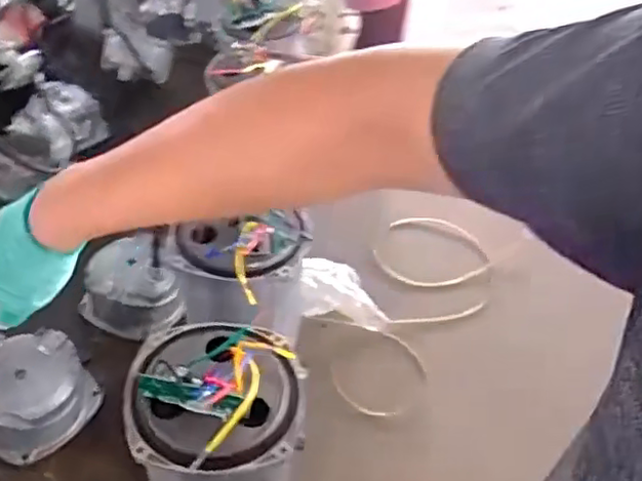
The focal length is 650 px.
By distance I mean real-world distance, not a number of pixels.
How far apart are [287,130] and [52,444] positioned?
0.504 meters

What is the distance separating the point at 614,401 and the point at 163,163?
299mm

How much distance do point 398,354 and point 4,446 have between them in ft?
4.679

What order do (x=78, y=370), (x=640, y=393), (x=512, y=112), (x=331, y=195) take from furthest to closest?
(x=78, y=370)
(x=331, y=195)
(x=512, y=112)
(x=640, y=393)

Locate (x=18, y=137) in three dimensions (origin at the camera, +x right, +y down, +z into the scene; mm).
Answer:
(-524, -178, 1077)

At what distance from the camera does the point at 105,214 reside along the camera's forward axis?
1.502 feet

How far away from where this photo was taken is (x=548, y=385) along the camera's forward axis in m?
2.073

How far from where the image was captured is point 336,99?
1.268ft

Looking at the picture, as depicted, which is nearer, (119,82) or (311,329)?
(119,82)

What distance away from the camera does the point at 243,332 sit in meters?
0.549

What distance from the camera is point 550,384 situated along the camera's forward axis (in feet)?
6.805

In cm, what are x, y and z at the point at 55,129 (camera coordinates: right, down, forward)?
(-42.4, -17.7, 99.7)

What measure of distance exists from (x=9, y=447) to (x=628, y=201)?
2.141 ft

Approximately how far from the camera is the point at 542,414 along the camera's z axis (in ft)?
6.729

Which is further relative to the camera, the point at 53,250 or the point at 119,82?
the point at 119,82

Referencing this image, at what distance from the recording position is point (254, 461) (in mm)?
457

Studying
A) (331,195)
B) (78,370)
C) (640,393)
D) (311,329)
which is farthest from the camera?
(311,329)

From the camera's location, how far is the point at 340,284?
1.843 m

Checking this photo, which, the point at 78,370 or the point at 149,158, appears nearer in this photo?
the point at 149,158

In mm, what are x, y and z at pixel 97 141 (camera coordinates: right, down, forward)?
(-409, -182, 1150)

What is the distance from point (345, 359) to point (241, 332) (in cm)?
141.7

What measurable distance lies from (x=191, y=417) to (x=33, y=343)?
324 mm

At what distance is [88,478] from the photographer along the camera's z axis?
674mm
